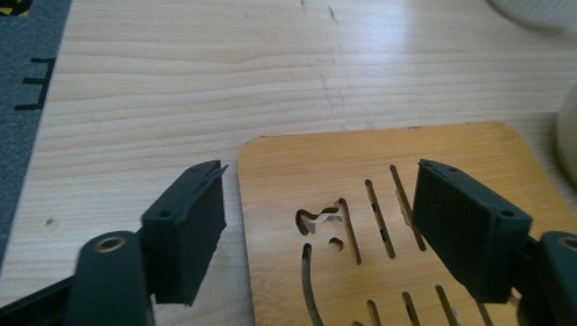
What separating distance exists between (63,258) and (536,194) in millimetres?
223

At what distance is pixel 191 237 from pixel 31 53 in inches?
46.94

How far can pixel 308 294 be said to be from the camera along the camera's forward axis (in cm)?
11.8

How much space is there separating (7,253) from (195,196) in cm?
9.5

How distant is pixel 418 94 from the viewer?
189 millimetres

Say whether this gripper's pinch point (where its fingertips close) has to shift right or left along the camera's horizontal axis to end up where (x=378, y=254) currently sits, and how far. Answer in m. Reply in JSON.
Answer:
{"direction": "right", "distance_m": 0.029}

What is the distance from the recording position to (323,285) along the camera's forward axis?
0.387ft

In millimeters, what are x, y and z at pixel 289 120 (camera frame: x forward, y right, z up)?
(163, 0, 24)

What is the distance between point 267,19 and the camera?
0.202 meters

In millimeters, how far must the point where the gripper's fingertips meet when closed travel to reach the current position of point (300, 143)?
38

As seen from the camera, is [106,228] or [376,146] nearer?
[106,228]

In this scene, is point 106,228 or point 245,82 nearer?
point 106,228

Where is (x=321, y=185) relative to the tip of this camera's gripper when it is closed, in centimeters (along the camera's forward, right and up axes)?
(2.4, 0.6, -0.3)

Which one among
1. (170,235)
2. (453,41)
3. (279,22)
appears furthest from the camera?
(453,41)

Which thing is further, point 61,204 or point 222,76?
point 222,76

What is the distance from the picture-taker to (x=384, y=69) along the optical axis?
0.642 feet

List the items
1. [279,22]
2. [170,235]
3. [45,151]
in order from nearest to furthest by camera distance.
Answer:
1. [170,235]
2. [45,151]
3. [279,22]

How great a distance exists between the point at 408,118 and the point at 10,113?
1.053m

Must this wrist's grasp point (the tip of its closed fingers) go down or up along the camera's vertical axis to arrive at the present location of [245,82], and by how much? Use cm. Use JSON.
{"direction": "up", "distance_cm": 5.4}

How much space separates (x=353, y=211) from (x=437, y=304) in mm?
50

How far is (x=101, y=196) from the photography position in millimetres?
128

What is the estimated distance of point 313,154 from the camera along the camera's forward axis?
5.71 inches

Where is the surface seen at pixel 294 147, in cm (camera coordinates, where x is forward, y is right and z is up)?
(14.6, 0.3, 0.8)

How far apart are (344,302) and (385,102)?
0.390 feet

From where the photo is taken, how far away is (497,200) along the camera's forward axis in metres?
0.072

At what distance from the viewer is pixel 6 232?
26.26 inches

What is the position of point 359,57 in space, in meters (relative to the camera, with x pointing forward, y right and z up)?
(0.198, 0.047, 0.071)
